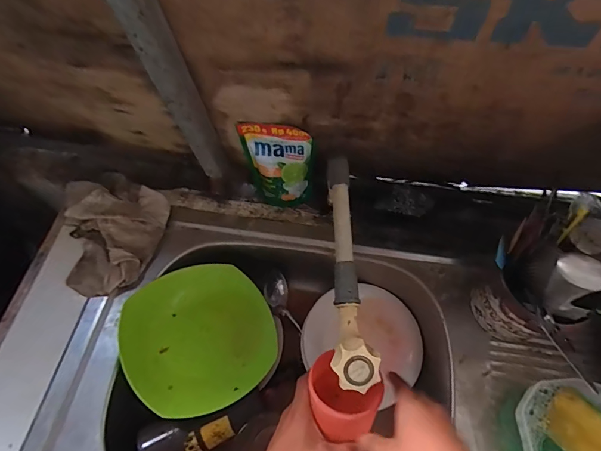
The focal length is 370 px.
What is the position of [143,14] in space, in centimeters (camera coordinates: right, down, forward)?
(-14.5, -19.7, 35.4)

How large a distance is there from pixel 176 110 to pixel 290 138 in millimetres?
158

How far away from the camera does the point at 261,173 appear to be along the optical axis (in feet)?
1.986

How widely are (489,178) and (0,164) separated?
863 mm

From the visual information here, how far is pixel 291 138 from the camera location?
54.8cm

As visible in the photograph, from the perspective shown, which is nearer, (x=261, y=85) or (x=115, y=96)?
(x=261, y=85)

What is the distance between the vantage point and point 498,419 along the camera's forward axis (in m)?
0.490

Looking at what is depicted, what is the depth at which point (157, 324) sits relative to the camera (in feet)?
1.929

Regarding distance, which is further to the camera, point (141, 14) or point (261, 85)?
point (261, 85)

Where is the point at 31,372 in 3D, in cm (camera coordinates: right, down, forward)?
(-37.1, 20.4, 53.2)

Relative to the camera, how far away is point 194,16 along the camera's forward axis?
15.28 inches

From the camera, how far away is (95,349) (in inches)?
21.74

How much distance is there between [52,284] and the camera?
0.596 meters

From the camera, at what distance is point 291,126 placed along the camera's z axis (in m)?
0.529

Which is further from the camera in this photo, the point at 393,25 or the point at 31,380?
the point at 31,380

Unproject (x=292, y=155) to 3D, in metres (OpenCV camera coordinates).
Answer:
(-0.011, -0.107, 0.568)

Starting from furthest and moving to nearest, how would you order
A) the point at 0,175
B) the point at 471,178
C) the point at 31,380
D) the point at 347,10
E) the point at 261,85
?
the point at 0,175
the point at 471,178
the point at 31,380
the point at 261,85
the point at 347,10

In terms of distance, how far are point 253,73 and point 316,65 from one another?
0.242 feet

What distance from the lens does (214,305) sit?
2.026 ft

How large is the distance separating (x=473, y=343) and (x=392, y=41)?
16.84 inches

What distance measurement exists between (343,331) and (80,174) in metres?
0.559

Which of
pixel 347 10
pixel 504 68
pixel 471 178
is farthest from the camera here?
pixel 471 178

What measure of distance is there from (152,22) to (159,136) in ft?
0.923
